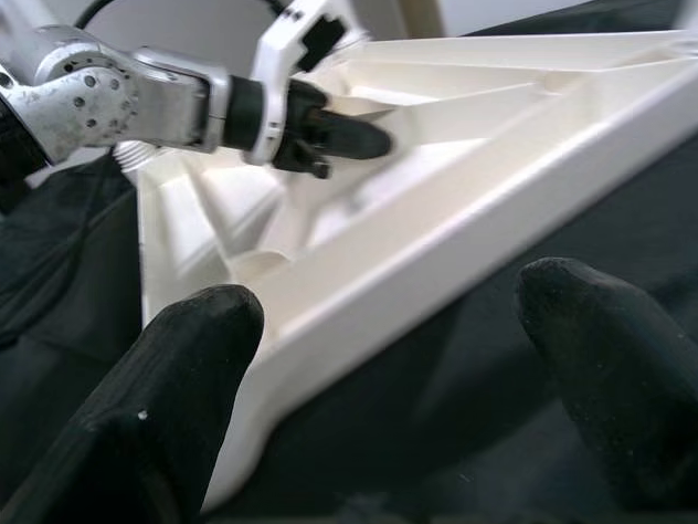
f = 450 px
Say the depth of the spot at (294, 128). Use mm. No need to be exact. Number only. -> 298
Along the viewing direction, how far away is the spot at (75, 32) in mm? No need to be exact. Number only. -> 245
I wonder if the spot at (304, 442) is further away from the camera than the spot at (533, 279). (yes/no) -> Yes
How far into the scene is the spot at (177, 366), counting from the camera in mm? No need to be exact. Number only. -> 67
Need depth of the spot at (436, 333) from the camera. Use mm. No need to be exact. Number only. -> 199
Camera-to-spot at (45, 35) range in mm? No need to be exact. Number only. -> 237
